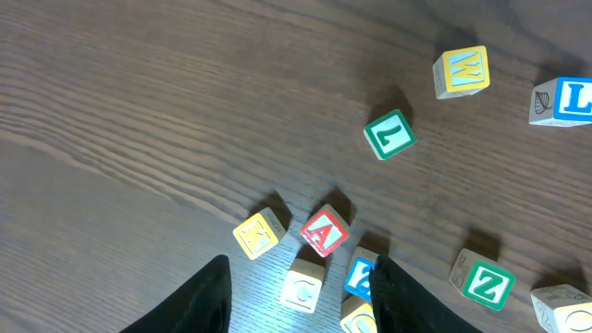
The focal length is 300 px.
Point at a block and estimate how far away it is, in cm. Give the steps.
Position in the image: (482, 278)
Edge pixels: (472, 299), (491, 260)
Size in pixels = √((491 − 472)² + (299 − 260)²) = 43 px
True size ≈ 3.3 cm
Depth = focal length × true size ÷ size in pixels = 300 × 3.3 ÷ 43 = 23.0 cm
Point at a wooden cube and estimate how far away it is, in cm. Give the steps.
Position in the image: (260, 232)
Edge pixels: (240, 246), (279, 220)
Size in pixels = √((279 − 240)² + (246 − 220)²) = 47 px
True size ≈ 4.0 cm
Depth = focal length × true size ÷ size in pixels = 300 × 4.0 ÷ 47 = 25.5 cm
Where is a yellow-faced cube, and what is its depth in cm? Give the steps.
Position in the image: (302, 283)
Edge pixels: (296, 309), (309, 262)
Size in pixels = √((309 − 296)² + (309 − 262)²) = 49 px
True size ≈ 3.9 cm
Depth = focal length × true size ÷ size in pixels = 300 × 3.9 ÷ 49 = 23.9 cm
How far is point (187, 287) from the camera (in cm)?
7.4
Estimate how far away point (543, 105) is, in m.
0.222
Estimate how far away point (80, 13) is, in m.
0.309
